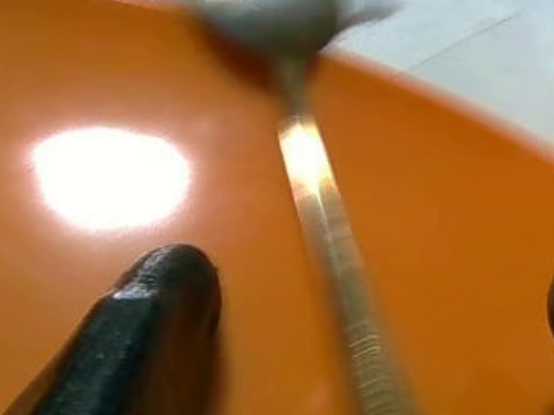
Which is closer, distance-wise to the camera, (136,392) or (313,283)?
(136,392)

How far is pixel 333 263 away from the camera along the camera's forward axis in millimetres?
118

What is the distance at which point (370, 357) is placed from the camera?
10.6cm

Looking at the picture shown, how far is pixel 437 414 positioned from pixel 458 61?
117 millimetres

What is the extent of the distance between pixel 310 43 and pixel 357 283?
6.4 cm

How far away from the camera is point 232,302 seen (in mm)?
112

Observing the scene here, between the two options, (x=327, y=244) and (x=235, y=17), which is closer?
(x=327, y=244)

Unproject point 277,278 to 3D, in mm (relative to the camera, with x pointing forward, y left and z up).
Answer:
(116, 0, -13)

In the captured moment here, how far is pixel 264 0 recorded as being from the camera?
151mm

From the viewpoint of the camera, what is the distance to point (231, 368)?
0.339 ft

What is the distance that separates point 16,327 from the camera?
104mm

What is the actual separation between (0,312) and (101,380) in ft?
0.160

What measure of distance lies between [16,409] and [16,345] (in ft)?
0.122

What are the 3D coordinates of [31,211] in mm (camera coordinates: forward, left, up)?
(118, 45, -1)

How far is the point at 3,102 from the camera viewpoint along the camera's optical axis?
13.0 cm

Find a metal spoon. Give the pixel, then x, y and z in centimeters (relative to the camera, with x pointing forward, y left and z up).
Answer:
(309, 176), at (13.0, -0.7, 0.7)

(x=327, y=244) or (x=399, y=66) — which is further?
(x=399, y=66)

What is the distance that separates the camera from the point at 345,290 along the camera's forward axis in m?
0.114
